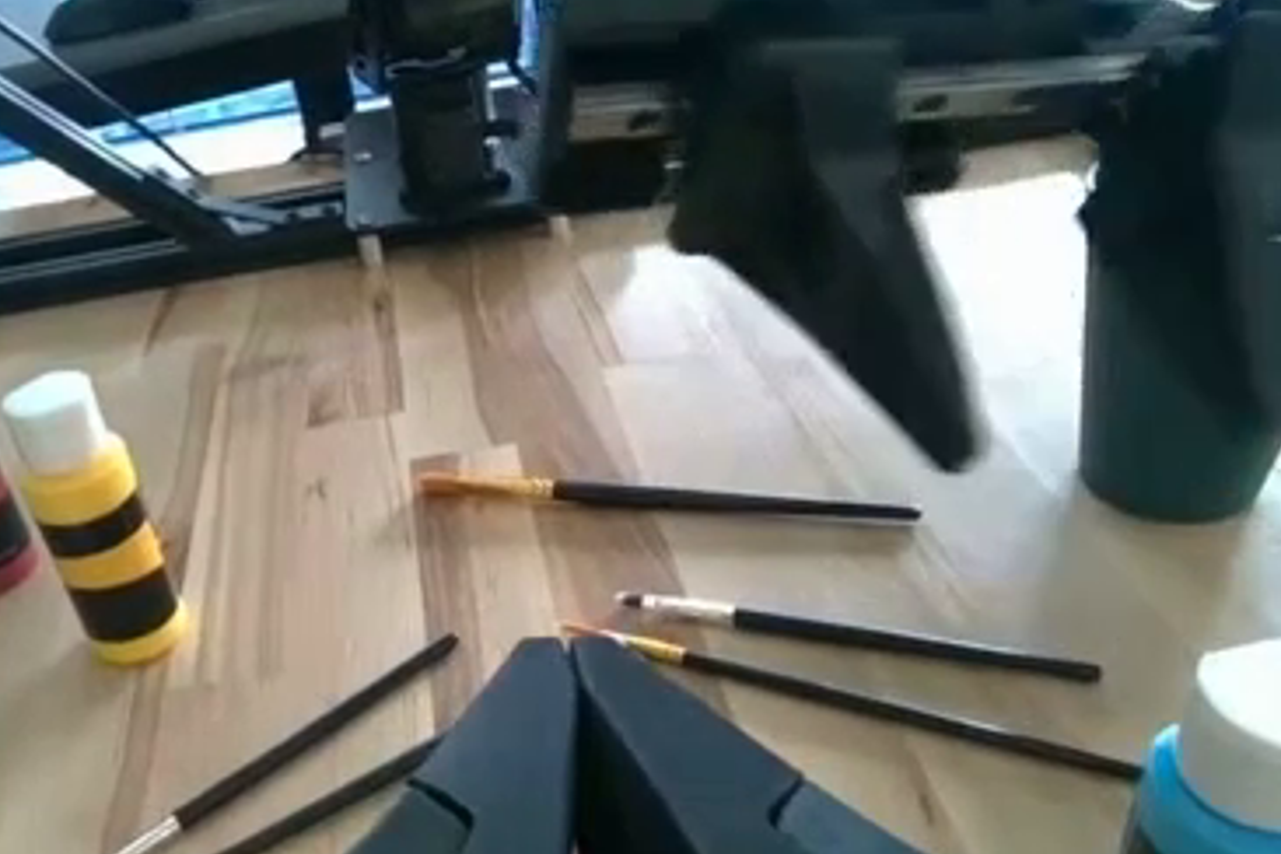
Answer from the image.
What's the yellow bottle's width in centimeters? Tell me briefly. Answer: Close to 3.2cm.
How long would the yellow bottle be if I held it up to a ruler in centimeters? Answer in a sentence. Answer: My estimate is 10.2cm.
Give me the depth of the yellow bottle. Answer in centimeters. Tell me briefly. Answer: 34.5cm or so.
